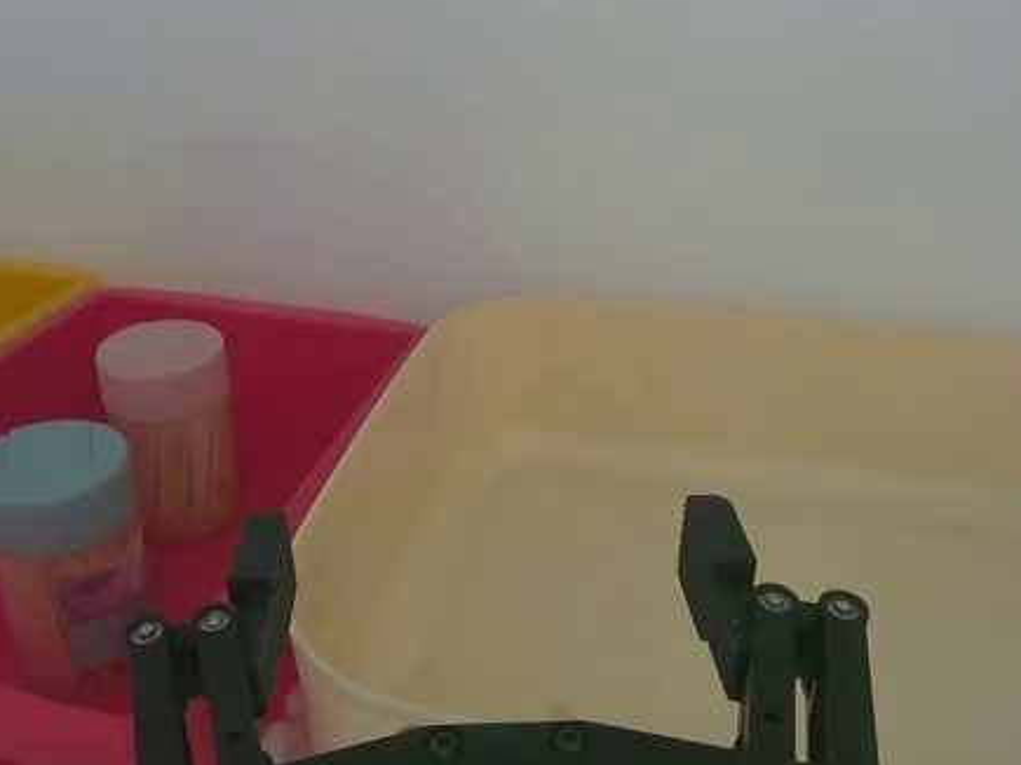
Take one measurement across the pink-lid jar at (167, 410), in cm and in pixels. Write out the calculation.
Real span ≈ 8.6 cm
Endpoints: (158, 323), (181, 533)
Span in pixels = √((181 − 158)² + (533 − 323)²) = 211 px
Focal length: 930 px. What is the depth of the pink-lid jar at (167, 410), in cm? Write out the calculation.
Distance = focal length × real span / span in pixels = 930 × 8.6 / 211 = 37.9 cm
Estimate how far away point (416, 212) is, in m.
0.43
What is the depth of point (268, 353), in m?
0.43
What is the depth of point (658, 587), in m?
0.35
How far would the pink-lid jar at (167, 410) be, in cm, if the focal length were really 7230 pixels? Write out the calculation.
Distance = focal length × real span / span in pixels = 7230 × 8.6 / 211 = 294.7 cm
